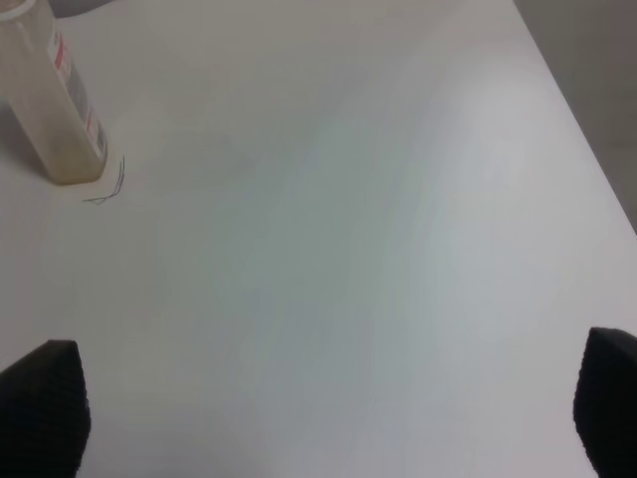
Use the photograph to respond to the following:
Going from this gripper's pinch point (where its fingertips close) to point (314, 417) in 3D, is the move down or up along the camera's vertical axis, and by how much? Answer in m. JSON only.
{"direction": "down", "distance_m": 0.071}

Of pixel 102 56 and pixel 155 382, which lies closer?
pixel 155 382

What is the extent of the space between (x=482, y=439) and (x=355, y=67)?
34.9 cm

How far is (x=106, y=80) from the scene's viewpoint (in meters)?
0.547

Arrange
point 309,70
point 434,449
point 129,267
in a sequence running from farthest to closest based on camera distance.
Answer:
point 309,70 → point 129,267 → point 434,449

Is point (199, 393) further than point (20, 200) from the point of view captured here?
No

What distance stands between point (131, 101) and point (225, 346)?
26.3cm

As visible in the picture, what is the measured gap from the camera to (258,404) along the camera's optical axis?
35.4 centimetres

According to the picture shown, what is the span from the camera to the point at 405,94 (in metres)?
0.526

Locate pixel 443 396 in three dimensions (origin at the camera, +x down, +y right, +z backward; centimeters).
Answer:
(9.1, 7.5, -35.4)

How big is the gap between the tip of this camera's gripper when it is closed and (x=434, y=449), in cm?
23.9

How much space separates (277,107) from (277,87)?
0.028 meters

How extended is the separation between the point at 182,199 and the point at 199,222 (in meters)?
0.028

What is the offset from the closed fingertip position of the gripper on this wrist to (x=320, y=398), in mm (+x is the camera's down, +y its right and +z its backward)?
(62, -2, -236)

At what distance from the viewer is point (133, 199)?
457mm

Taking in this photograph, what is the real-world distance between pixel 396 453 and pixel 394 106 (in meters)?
0.298

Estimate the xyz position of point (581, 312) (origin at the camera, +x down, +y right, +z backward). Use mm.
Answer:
(44, 170, -388)

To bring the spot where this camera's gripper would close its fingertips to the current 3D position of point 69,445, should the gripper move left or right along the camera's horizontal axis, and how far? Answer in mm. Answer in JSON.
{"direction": "left", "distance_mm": 50}

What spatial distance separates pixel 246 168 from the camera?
474 mm

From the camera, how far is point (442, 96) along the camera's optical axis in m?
0.524

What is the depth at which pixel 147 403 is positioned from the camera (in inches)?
14.02

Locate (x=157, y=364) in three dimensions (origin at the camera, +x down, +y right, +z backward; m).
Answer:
(0.075, -0.098, -0.372)

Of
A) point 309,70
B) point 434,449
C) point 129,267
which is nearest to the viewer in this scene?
point 434,449

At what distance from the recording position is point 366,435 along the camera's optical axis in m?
0.341

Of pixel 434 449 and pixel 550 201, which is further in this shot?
pixel 550 201

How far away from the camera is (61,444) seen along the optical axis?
107 mm

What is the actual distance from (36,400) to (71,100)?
1.196ft
